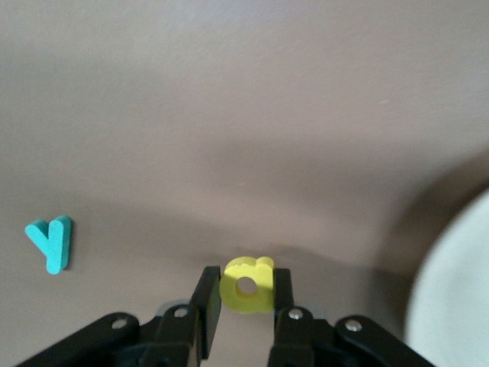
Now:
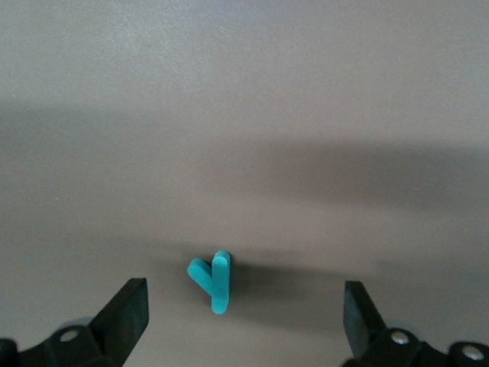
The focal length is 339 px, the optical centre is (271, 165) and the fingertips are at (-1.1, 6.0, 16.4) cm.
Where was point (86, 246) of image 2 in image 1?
out of view
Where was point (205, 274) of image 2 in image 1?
[41, 234]
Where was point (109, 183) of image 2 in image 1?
out of view
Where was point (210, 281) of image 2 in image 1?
[46, 241]
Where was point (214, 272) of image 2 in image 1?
[50, 233]
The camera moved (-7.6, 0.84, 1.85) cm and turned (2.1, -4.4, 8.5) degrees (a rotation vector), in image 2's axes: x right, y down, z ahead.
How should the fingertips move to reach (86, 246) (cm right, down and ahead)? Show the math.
Match in image 1: out of view, so can't triangulate
Depth ≈ 19.7 cm
Right of the camera ≈ -10.9 cm
Down from the camera ≈ 4.8 cm
Offset = (right, down, depth) - fingertips = (-10.9, 4.8, 19.7) - (-1.1, 6.0, 16.4) = (-9.8, -1.2, 3.3) cm
Between the fingers? no
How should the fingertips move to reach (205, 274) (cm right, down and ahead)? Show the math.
Match in image 1: (41, 234)
Lens distortion: small
Corrected for the turn = (41, 234) rotated by (-2.1, 4.4, -8.5) degrees = (88, 274)
Disparity in x = 88 - 205 = -117 px
Pixels from centre = 88 - 271 = -183 px
Depth = (focal length × move right - pixels from centre × move ahead) / disparity = (339 × (-7.6) - (-183) × 1.85) / (-117) = (-2576.4 - (-338.55)) / (-117) = -2237.85 / (-117) = 19.1 cm
Right of the camera = (x - centre x) × depth / focal length = (205 - 271) × 19.1 / 339 = -3.7 cm
Down from the camera = (y - centre y) × depth / focal length = (274 - 165) × 19.1 / 339 = 6.1 cm
Offset = (right, down, depth) - fingertips = (-3.7, 6.1, 19.1) - (-1.1, 6.0, 16.4) = (-2.6, 0.1, 2.7) cm
Between the fingers? no
